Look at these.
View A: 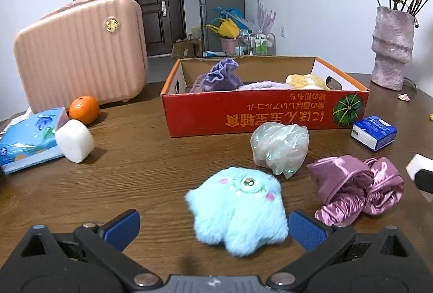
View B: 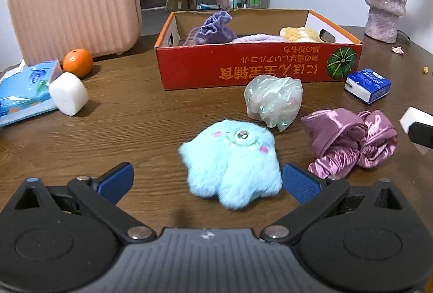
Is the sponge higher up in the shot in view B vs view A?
yes
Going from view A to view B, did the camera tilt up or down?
down
